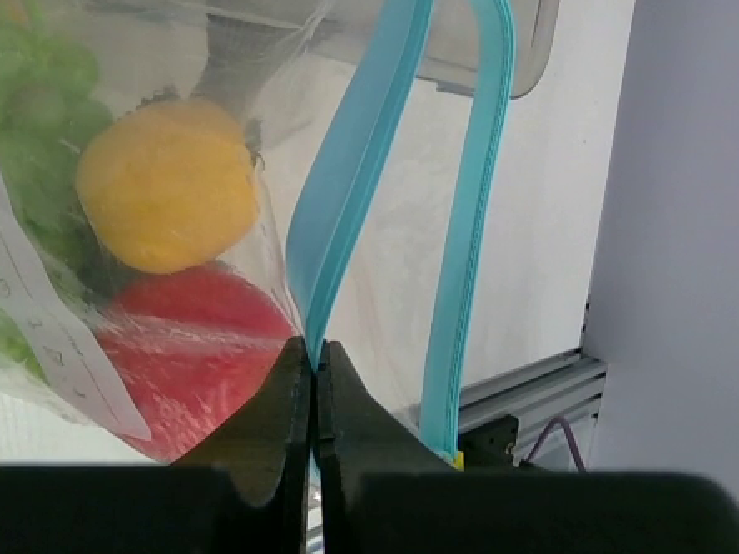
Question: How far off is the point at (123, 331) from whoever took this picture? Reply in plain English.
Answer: It's about 247 mm away.

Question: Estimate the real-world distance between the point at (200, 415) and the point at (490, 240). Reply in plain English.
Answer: roughly 435 mm

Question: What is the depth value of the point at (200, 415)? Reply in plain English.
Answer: 241 mm, roughly.

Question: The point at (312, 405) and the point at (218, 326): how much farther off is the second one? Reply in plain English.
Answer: 137 mm farther.

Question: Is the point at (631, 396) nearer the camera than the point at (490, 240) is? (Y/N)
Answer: N

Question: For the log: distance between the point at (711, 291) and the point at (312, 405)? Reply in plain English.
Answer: I get 779 mm.

